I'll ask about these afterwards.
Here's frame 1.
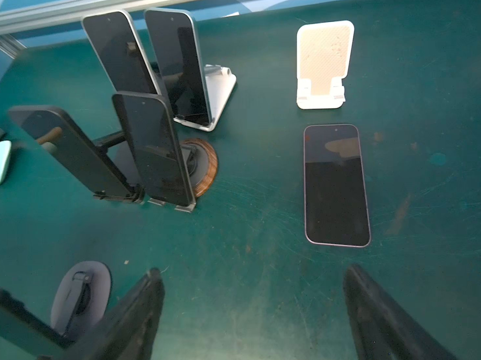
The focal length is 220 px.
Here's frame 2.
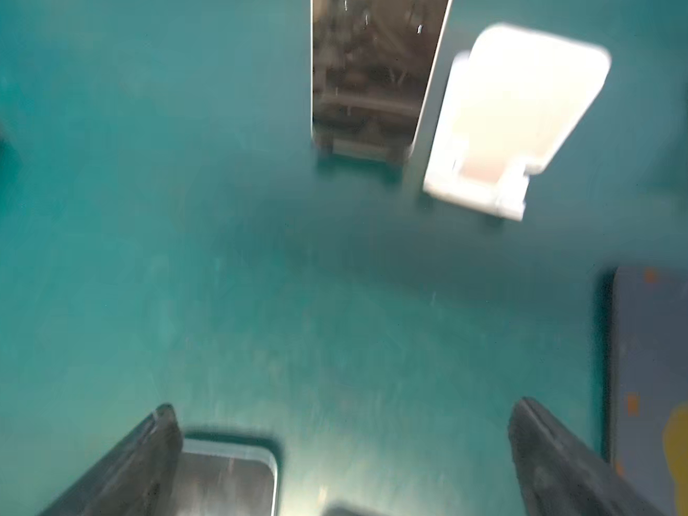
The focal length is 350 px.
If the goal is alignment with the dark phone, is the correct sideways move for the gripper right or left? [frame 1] left
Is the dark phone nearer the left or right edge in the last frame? right
